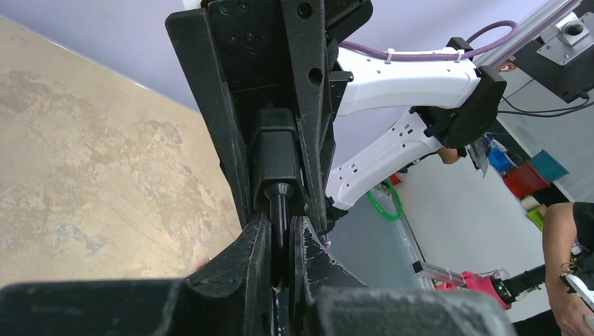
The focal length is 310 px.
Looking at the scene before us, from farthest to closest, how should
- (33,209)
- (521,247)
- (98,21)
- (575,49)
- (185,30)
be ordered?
(521,247) → (575,49) → (98,21) → (33,209) → (185,30)

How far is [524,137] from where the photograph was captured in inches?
98.97

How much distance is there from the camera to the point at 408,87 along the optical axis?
351 millimetres

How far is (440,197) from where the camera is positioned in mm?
2697

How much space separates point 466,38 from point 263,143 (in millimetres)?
704

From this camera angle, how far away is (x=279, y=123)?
160mm

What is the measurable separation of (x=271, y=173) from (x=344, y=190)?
1.278 feet

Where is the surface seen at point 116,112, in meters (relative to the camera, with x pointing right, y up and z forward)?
(-0.316, 0.097, 0.538)

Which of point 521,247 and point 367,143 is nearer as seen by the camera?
point 367,143

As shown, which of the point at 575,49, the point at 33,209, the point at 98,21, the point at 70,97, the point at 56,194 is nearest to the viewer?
the point at 33,209

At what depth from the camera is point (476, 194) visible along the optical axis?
2.49 m

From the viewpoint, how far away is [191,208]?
51.9cm

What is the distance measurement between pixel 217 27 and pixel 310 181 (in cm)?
9.6

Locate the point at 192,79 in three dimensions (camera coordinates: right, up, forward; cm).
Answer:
(-5.6, 4.7, 16.4)

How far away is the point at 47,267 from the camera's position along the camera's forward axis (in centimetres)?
34.2

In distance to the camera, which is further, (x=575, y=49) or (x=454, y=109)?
(x=575, y=49)

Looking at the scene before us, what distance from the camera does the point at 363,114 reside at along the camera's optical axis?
0.81 meters

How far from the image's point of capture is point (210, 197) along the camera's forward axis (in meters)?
0.56

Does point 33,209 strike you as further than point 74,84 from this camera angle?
No

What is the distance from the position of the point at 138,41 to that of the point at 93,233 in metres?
0.40

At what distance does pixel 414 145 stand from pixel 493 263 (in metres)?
2.29

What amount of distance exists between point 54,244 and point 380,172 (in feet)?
1.48

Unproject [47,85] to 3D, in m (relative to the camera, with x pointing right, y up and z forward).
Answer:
(-0.392, 0.129, 0.481)
